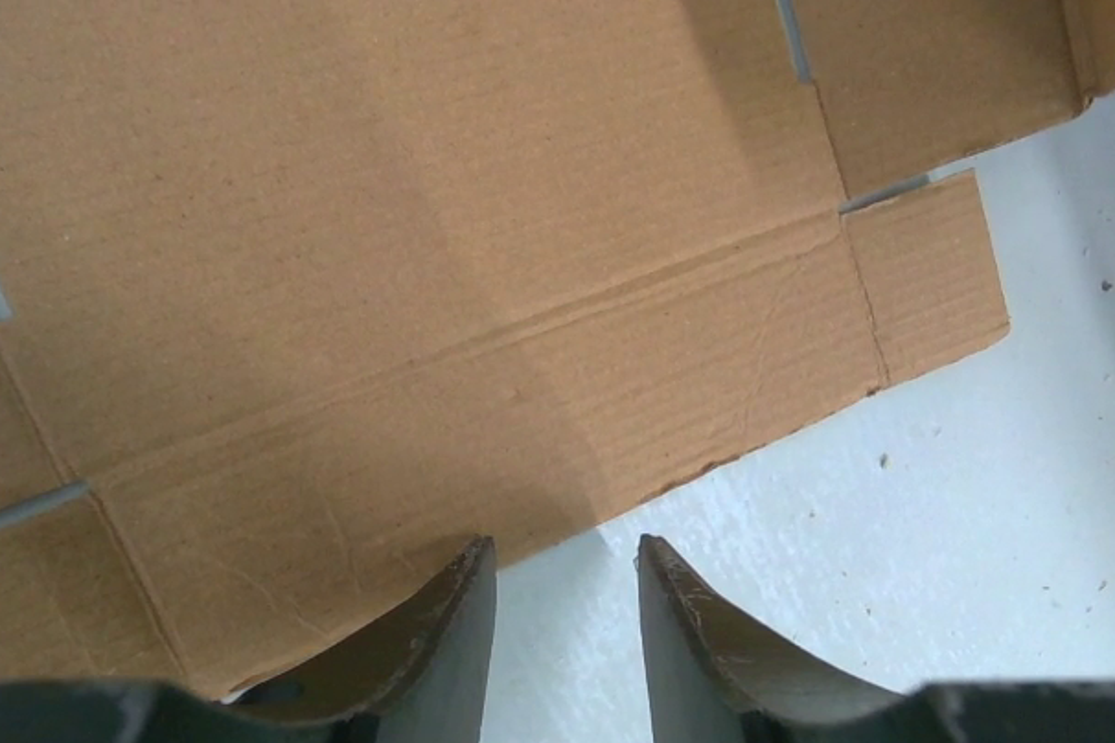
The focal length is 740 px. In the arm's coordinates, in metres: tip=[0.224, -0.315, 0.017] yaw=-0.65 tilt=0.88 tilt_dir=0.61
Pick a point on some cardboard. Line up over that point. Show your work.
Cardboard: pixel (378, 282)
Where the gripper would land: (574, 533)
Error right in the picture ≈ -0.038 m
Error up in the picture ≈ 0.049 m
Picture right, in the arm's axes = (cos(yaw), sin(yaw)) = (cos(-0.65), sin(-0.65)) = (0.796, -0.605)
Picture up, in the arm's axes = (-sin(yaw), cos(yaw)) = (0.605, 0.796)
Move = error right * picture right + error up * picture up = -0.038 * (0.796, -0.605) + 0.049 * (0.605, 0.796) = (-0.001, 0.062) m
Goal = tip + move = (0.224, -0.315) + (-0.001, 0.062) = (0.223, -0.253) m
Length of the move = sqrt((-0.001)^2 + 0.062^2) = 0.062 m
Lined up to begin with (within 0.02 m)? 0.062 >= 0.02, so no
